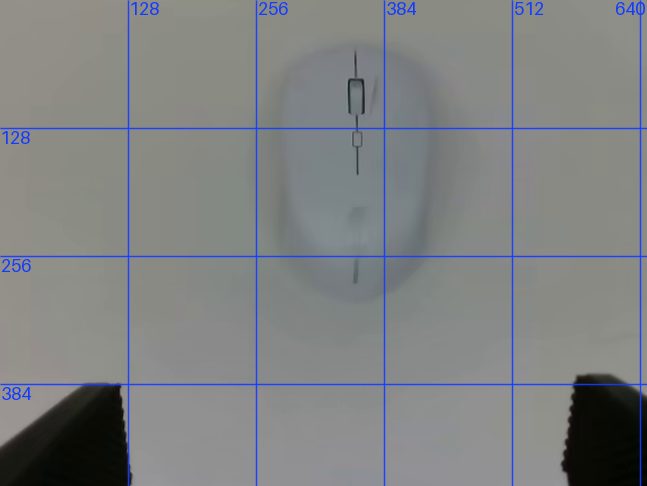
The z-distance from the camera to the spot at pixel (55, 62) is twenty-seven centimetres.
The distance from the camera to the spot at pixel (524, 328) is twenty-nine centimetres.
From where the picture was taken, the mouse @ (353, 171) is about twenty-eight centimetres away.
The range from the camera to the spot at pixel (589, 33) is twenty-nine centimetres.
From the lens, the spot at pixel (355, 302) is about twenty-eight centimetres away.
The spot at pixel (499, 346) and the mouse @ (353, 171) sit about nine centimetres from each other.
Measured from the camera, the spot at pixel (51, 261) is twenty-seven centimetres away.
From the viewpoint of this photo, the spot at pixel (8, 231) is twenty-seven centimetres away.
